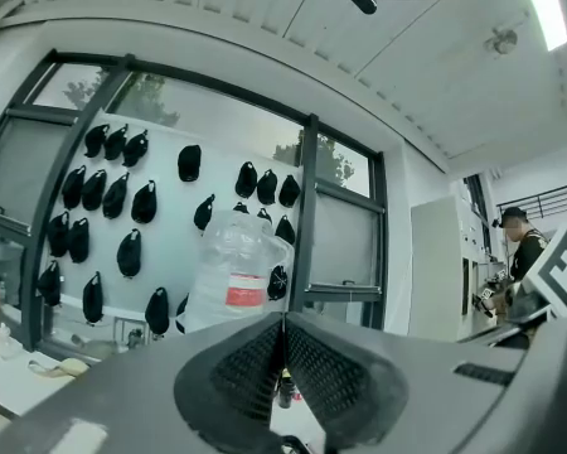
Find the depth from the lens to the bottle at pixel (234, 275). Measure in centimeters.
56.1
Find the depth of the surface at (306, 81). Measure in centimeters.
126.9
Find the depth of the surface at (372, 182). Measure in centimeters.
191.6
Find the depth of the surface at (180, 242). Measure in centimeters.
106.0
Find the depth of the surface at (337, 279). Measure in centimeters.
144.3
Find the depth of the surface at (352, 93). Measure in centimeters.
141.4
